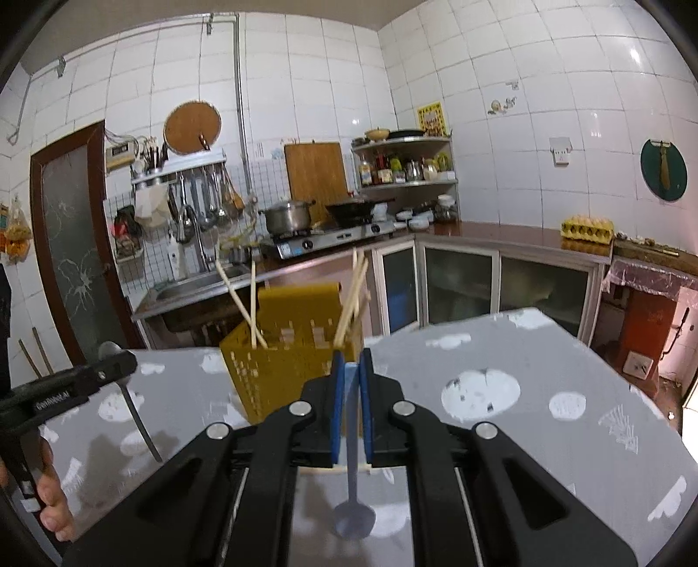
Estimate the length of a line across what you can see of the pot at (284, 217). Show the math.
Actual size ≈ 16.6 cm
Edge pixels: (286, 200), (291, 232)
Apparent size = √((291 − 286)² + (232 − 200)²) = 32 px
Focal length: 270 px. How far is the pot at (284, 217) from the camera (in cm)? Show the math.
Distance = focal length × actual size ÷ apparent size = 270 × 16.6 ÷ 32 = 140.1 cm
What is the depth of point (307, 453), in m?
0.060
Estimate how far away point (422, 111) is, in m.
1.789
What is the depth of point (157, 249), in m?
1.286
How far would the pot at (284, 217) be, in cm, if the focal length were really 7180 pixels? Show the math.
Distance = focal length × actual size ÷ apparent size = 7180 × 16.6 ÷ 32 = 3724.6 cm
